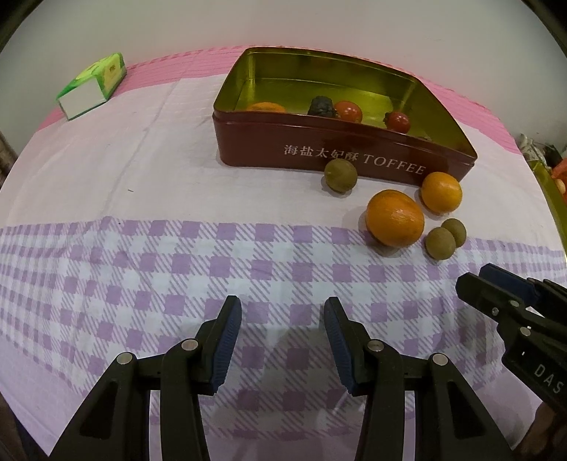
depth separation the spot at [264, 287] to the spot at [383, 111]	10.9 centimeters
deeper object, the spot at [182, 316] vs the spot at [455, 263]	the spot at [455, 263]
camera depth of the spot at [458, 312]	12.7 centimeters
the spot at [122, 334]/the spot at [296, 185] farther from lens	the spot at [296, 185]
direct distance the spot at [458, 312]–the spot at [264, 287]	15.0 centimeters
